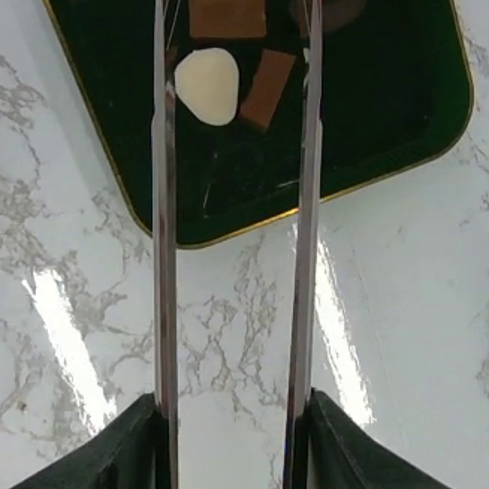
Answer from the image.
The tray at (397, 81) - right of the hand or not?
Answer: Yes
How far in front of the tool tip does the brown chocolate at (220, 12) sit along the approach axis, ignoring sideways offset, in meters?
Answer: Estimated 0.204 meters.
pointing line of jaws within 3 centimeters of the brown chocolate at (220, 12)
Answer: Yes
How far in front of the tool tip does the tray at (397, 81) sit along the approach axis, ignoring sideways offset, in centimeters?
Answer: 21.3 centimeters.
